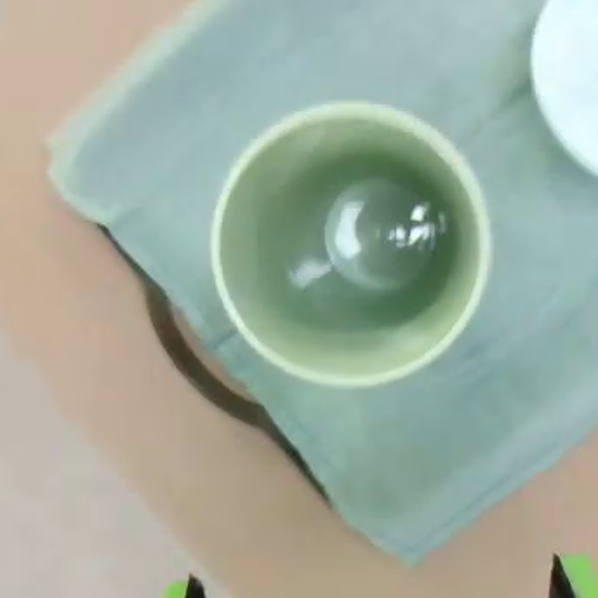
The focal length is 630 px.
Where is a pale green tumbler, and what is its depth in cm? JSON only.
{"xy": [353, 232], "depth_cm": 34.6}
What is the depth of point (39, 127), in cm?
35.7
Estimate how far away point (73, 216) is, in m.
0.37
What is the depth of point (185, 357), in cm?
34.7
